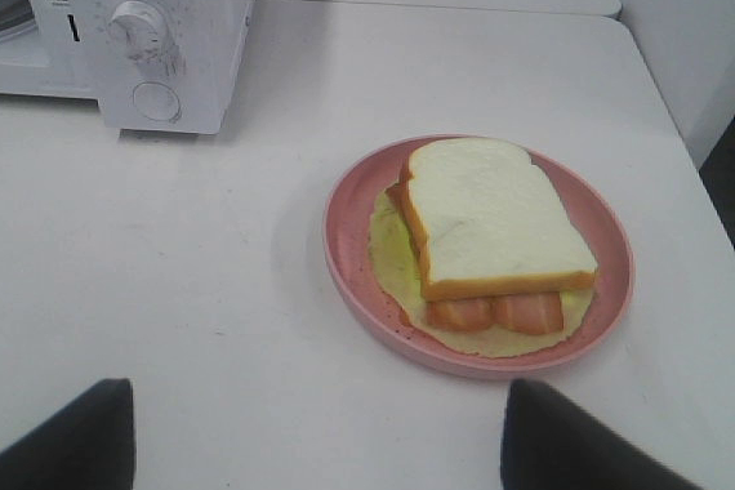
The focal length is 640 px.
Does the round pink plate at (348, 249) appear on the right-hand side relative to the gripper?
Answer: Yes
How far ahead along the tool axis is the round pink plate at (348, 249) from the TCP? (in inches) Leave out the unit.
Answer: 13.0
